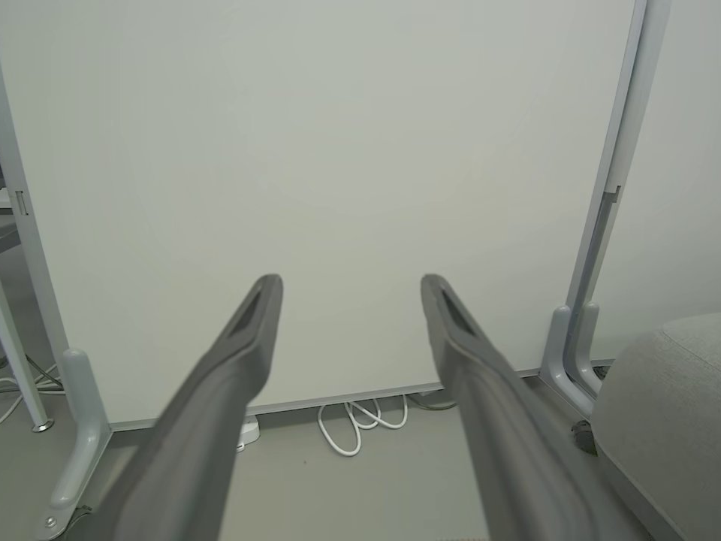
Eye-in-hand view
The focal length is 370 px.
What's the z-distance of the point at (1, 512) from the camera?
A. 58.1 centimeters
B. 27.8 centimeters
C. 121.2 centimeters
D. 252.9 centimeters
A.
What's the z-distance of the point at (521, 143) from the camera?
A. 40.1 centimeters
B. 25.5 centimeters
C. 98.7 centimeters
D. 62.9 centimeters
D.
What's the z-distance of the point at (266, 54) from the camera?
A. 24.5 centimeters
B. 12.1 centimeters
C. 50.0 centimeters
C.
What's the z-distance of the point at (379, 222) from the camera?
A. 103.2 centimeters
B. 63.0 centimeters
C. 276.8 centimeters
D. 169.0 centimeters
B.
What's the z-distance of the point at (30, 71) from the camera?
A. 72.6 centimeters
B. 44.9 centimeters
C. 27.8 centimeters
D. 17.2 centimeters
B.
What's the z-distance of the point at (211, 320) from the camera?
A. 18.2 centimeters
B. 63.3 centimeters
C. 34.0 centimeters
B.
